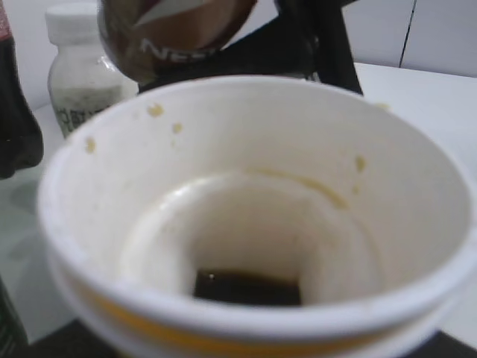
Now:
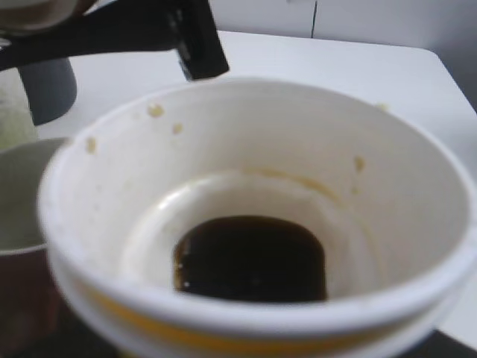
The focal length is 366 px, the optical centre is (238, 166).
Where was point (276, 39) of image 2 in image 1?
[359, 65]
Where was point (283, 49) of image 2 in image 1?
[367, 76]
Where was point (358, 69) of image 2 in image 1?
[449, 101]
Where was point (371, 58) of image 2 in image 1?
[463, 90]
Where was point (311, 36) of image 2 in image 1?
[399, 65]
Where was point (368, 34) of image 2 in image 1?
[460, 66]
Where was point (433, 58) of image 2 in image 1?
out of view
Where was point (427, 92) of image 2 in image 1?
out of view
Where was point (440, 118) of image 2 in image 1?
out of view
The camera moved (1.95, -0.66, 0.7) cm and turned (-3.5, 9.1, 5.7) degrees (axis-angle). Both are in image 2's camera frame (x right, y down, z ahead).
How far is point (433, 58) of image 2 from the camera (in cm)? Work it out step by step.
In image 1: out of view, so can't triangulate
Depth by eye ~ 54.0 cm
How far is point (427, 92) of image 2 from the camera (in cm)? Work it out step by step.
In image 1: out of view, so can't triangulate
Depth by eye ~ 45.1 cm
